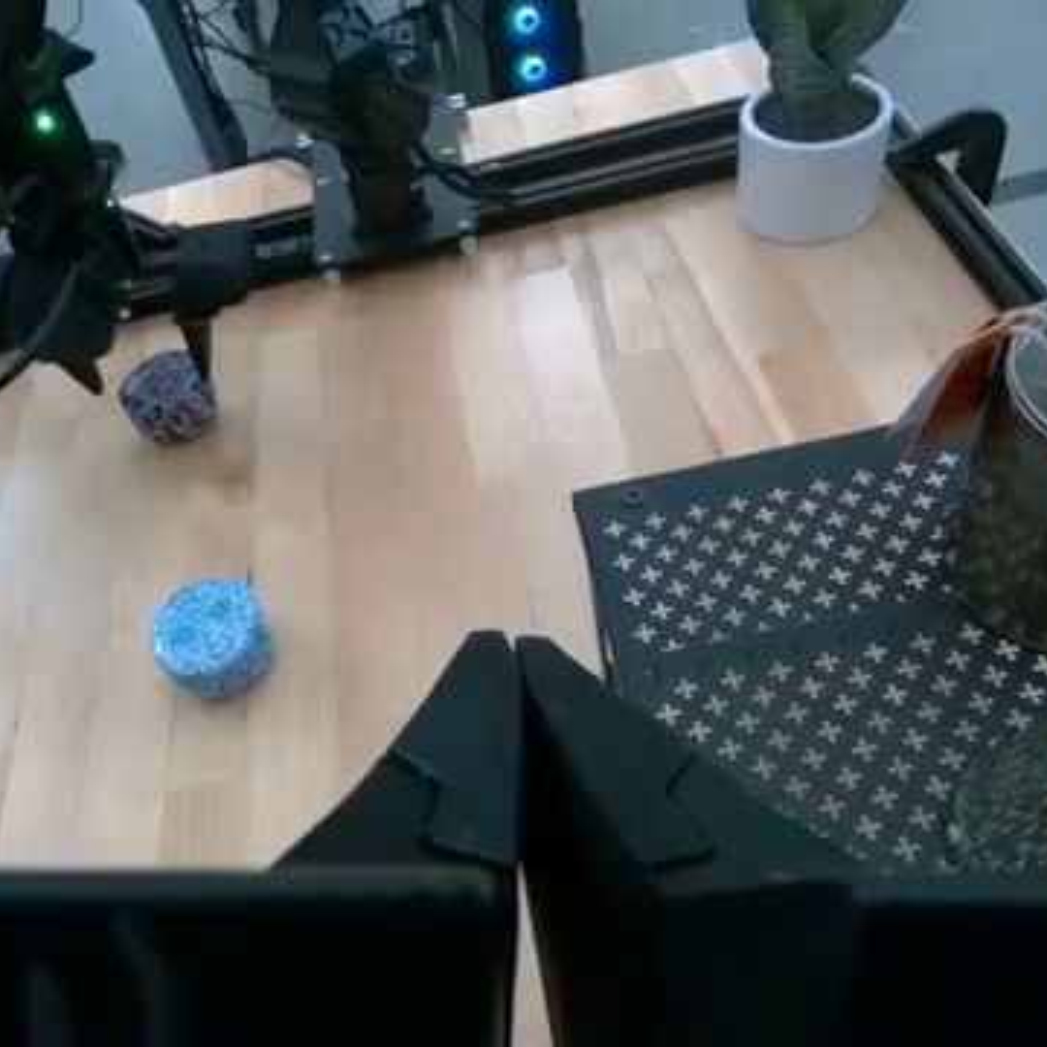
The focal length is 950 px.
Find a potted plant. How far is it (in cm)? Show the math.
Location: (818, 120)
Endpoints: (744, 115), (889, 125)
Size in pixels = sqrt((889 - 744)**2 + (125 - 115)**2) = 145 px
True size ~ 9.1 cm
Depth = focal length * true size / size in pixels = 950 * 9.1 / 145 = 59.6 cm
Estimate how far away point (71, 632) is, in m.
0.571
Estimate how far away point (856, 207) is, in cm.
63.0
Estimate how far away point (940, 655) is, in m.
0.310
